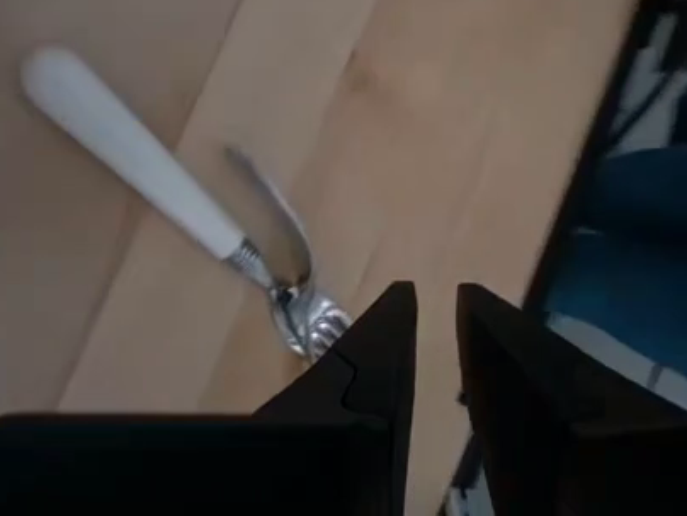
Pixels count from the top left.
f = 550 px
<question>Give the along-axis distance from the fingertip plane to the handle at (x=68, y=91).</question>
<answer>In the gripper's forward direction, the gap from the tips to the handle at (x=68, y=91) measures 7.1 centimetres.</answer>
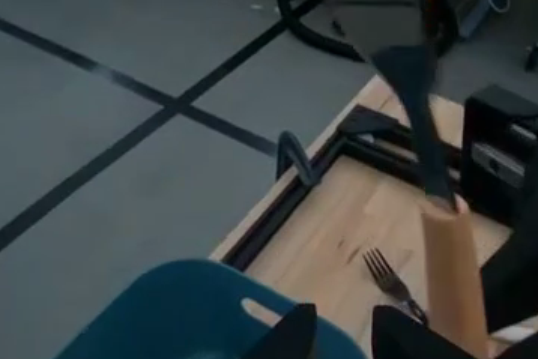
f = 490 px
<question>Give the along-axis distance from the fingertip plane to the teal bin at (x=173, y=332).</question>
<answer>In the gripper's forward direction, the gap from the tips to the teal bin at (x=173, y=332) measures 24.6 centimetres.</answer>
